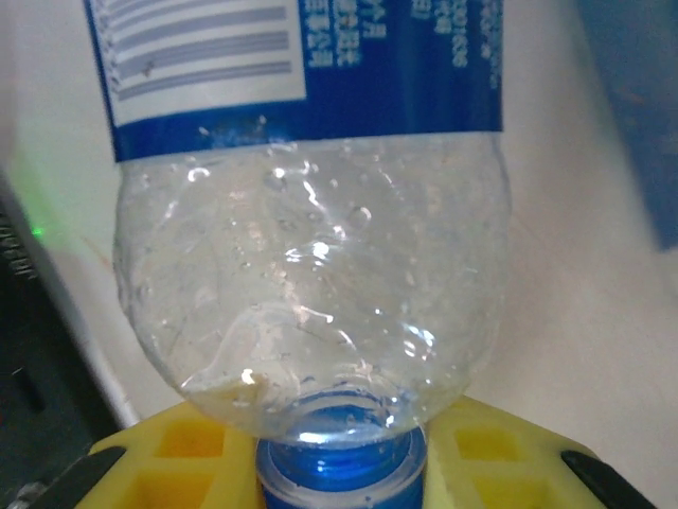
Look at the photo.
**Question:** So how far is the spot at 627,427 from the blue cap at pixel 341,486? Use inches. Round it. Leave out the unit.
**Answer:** 3

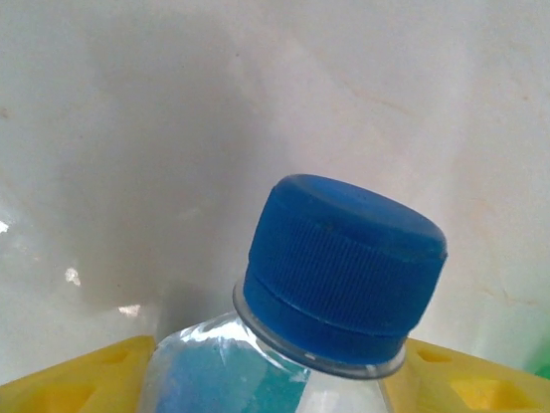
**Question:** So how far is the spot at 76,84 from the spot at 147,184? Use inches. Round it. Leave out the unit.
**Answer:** 1

